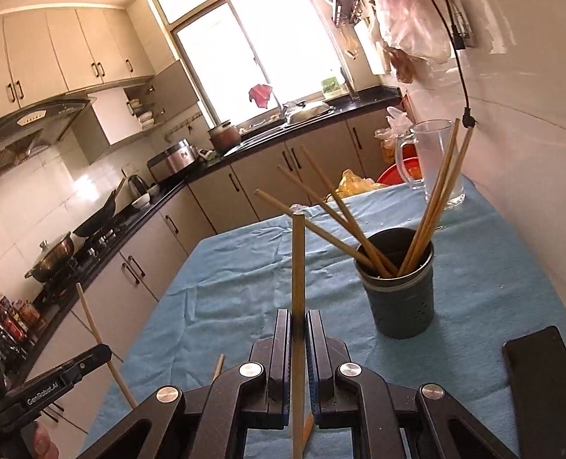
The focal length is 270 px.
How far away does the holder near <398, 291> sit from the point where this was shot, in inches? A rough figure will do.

Estimated at 9 in.

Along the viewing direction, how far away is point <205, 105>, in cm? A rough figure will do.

About 201 cm.

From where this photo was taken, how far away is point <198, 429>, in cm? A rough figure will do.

Maybe 5 cm.

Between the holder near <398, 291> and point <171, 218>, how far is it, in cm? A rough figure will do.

152 cm

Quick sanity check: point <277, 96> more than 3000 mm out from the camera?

nope

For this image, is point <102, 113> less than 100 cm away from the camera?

nope

